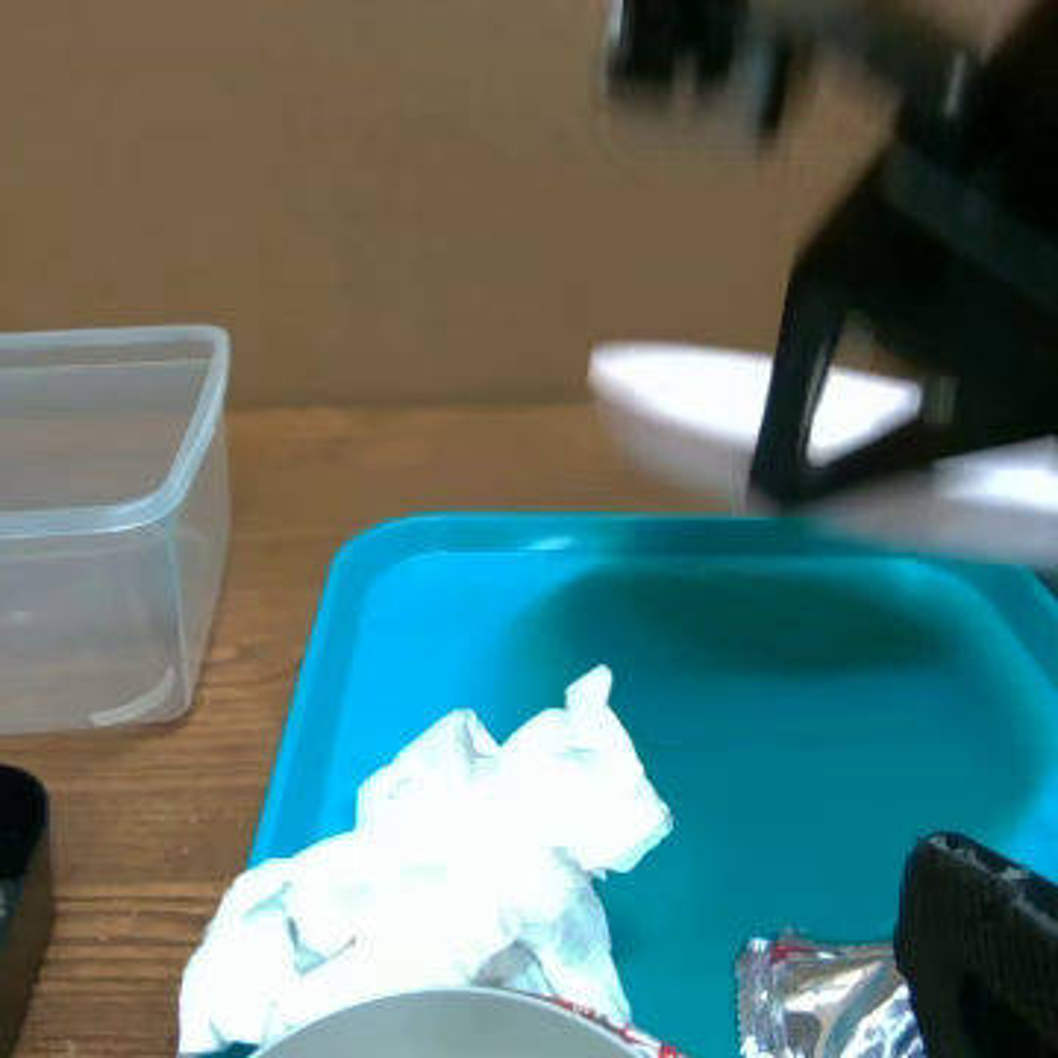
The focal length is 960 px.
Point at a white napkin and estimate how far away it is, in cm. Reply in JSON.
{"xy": [436, 897], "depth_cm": 23.7}
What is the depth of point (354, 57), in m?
0.532
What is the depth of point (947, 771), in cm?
33.1
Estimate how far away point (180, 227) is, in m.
0.583
